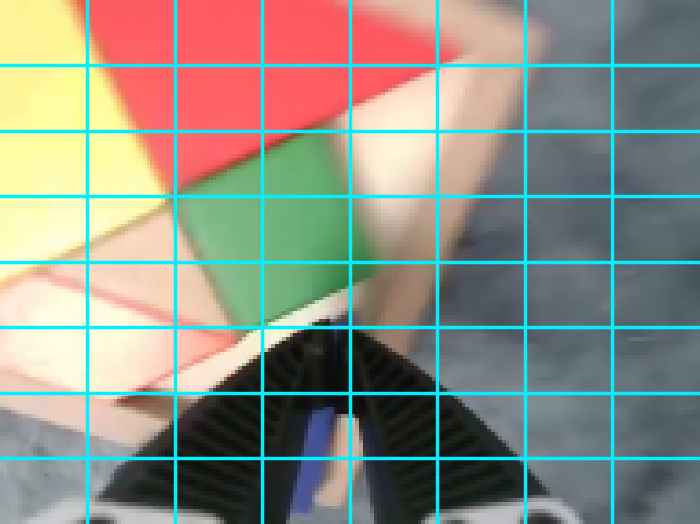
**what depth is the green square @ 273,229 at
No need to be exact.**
13cm

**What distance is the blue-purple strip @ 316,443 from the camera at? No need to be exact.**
14cm

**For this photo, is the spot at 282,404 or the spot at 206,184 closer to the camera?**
The spot at 282,404

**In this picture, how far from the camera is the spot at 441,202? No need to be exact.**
13cm

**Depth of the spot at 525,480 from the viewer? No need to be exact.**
8cm

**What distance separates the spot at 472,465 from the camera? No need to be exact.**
9cm

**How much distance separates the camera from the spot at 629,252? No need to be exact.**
14cm

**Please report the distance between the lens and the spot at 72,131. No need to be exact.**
12cm

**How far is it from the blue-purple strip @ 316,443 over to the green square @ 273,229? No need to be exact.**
5cm

